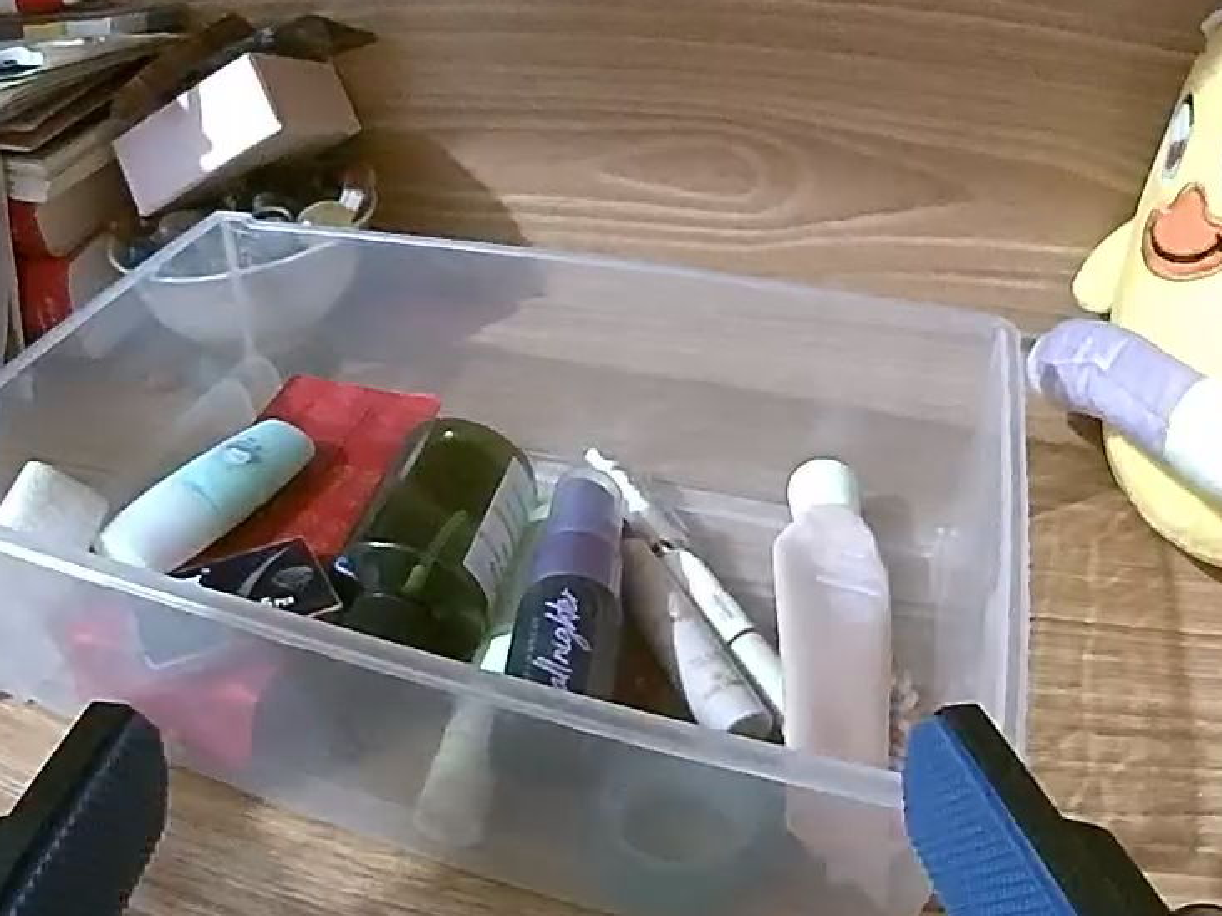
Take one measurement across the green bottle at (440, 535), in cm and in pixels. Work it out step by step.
True size ≈ 3.8 cm
Endpoints: (369, 509), (510, 561)
Size in pixels = √((510 - 369)² + (561 - 509)²) = 150 px
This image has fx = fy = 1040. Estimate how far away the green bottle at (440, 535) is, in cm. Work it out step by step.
Distance = focal length · true size / size in pixels = 1040 · 3.8 / 150 = 26.3 cm
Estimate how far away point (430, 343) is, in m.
0.331
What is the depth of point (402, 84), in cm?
40.6
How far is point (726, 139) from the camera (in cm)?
38.1
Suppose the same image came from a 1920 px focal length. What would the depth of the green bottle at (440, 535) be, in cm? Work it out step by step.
Distance = focal length · true size / size in pixels = 1920 · 3.8 / 150 = 48.6 cm
